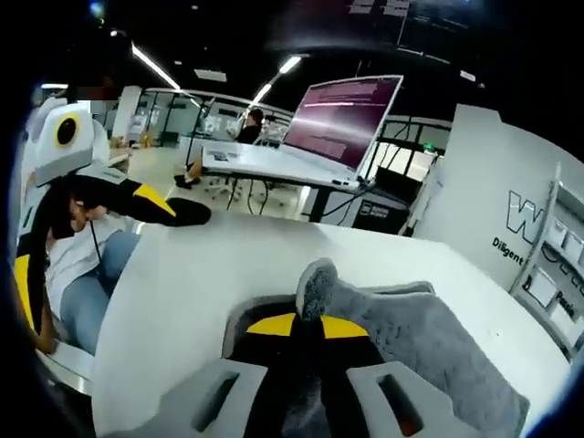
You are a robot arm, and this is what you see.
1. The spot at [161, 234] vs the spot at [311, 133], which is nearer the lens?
It's the spot at [161, 234].
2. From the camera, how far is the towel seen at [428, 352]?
Depth: 16.0 centimeters.
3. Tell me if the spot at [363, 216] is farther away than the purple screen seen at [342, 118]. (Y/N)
Y.
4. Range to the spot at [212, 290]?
Maybe 18.6 centimeters.
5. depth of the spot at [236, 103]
It's about 522.0 centimeters away.
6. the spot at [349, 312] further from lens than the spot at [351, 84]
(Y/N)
N.
